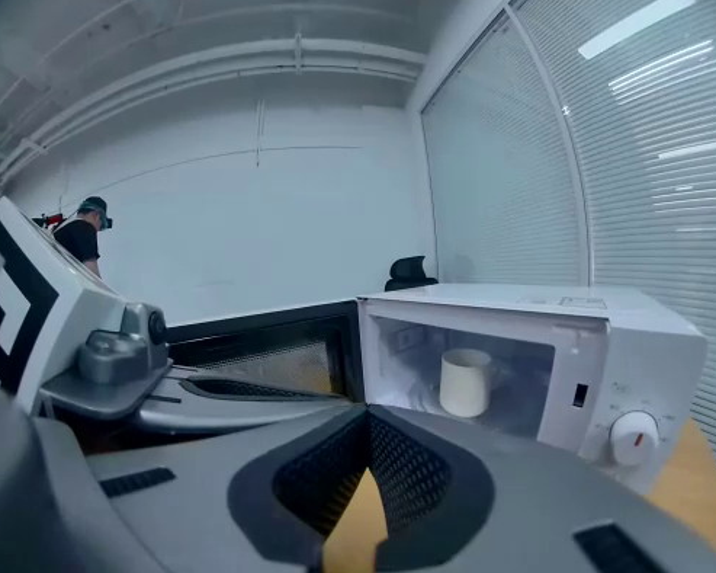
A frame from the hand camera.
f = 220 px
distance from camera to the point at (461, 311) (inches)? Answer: approx. 9.3 in
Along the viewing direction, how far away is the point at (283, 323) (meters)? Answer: approx. 0.320 m
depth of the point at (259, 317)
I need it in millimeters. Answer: approx. 298 mm
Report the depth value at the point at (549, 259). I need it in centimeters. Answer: approx. 77.3 cm
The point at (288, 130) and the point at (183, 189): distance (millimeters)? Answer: approx. 1075 mm
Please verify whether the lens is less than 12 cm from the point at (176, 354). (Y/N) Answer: N
